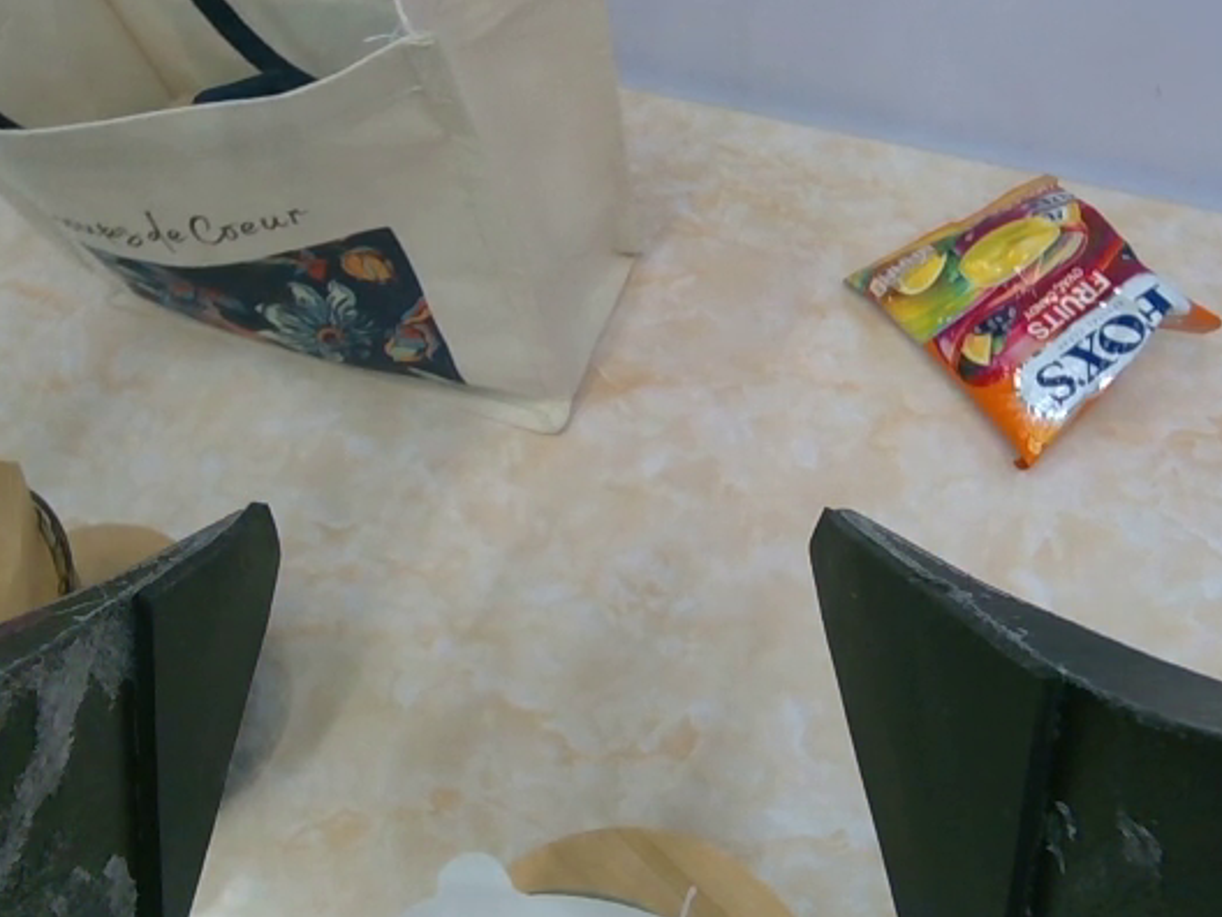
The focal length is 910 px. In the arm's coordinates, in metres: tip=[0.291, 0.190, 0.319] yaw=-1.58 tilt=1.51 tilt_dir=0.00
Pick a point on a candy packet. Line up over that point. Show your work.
Candy packet: pixel (1026, 295)
Going straight down, the gripper lands at: (632, 869)
Offset right in the picture ≈ 0.225 m
Offset up in the picture ≈ 0.258 m
Picture right, in the arm's axes = (cos(yaw), sin(yaw)) = (cos(-1.58), sin(-1.58)) = (-0.009, -1.000)
Picture up, in the arm's axes = (-sin(yaw), cos(yaw)) = (1.000, -0.009)
Move = offset right × picture right + offset up × picture up = 0.225 × (-0.009, -1.000) + 0.258 × (1.000, -0.009) = (0.256, -0.227) m
Goal = tip + move = (0.291, 0.190) + (0.256, -0.227) = (0.547, -0.037) m
Length of the move = √(0.256² + (-0.227)²) = 0.342 m
Lined up already (within 0.02 m)? 0.342 ≥ 0.02, so no
